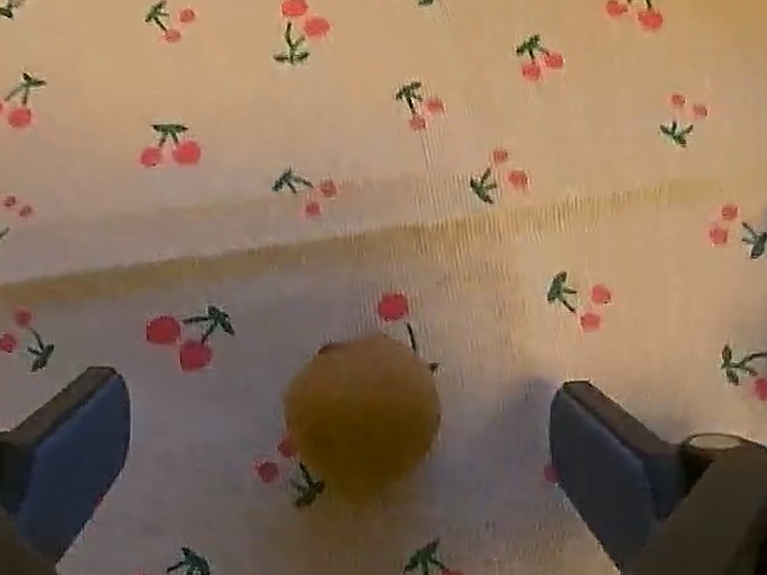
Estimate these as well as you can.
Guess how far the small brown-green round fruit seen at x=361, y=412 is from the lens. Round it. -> 6 inches from the camera.
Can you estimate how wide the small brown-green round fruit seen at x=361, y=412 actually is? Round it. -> Roughly 1 inch.
